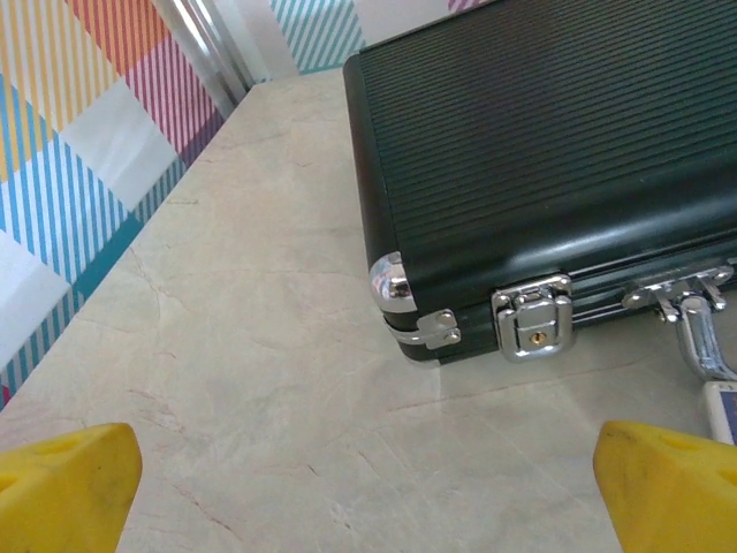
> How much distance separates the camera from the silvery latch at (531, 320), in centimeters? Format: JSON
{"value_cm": 15.7}
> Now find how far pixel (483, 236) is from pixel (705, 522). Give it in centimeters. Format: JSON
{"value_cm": 9.7}
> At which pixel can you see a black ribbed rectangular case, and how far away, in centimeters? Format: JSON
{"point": [554, 150], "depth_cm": 16.5}
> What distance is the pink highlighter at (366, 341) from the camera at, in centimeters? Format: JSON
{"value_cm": null}
